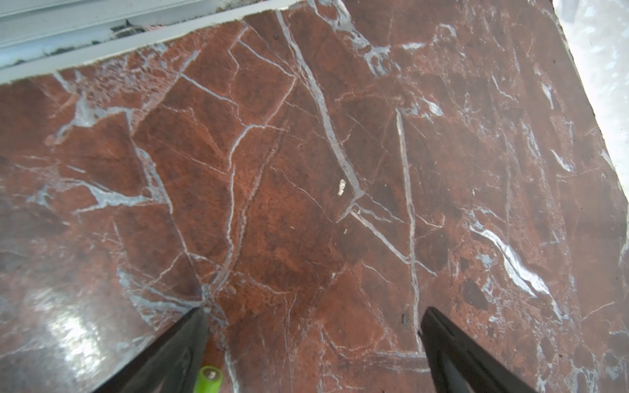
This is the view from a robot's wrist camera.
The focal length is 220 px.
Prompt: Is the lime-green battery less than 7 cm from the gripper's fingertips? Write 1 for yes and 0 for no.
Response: 1

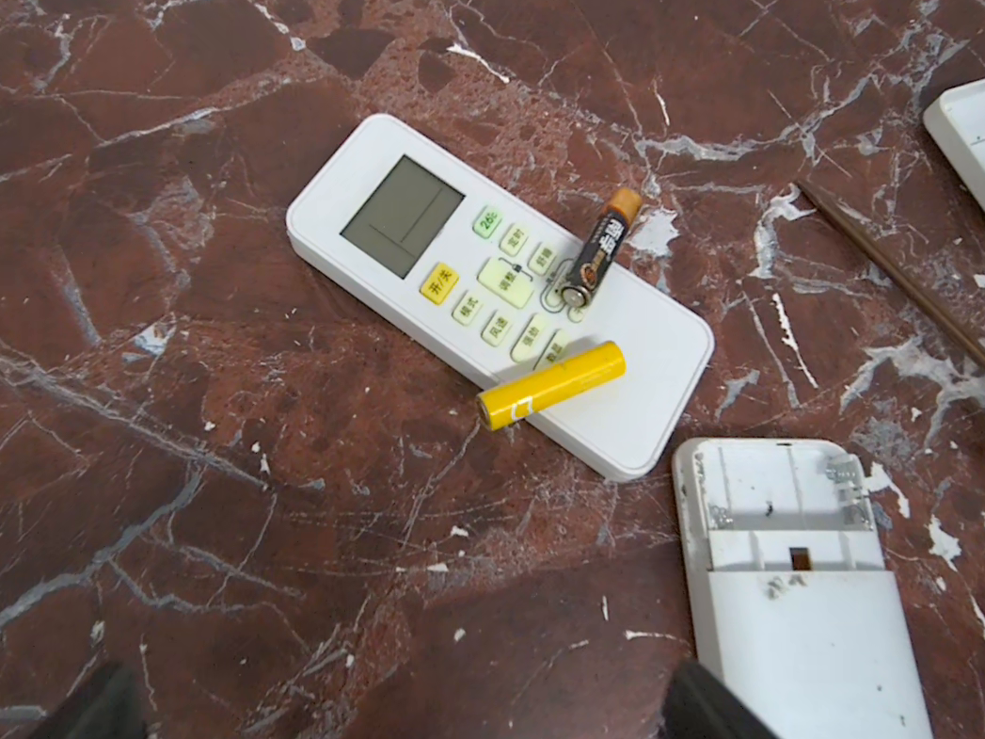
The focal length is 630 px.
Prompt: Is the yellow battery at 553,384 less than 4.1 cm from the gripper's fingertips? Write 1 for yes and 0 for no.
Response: 0

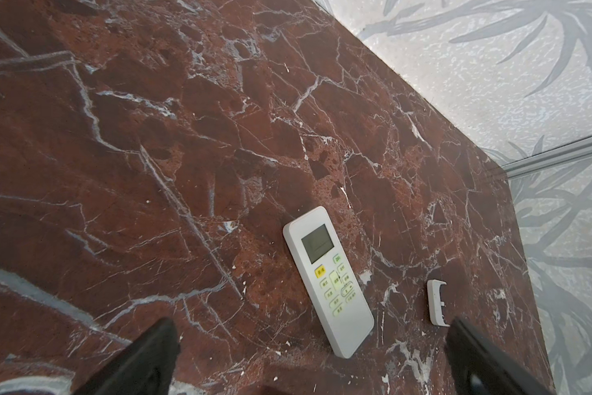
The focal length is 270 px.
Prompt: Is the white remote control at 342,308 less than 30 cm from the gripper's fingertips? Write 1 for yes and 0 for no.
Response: 1

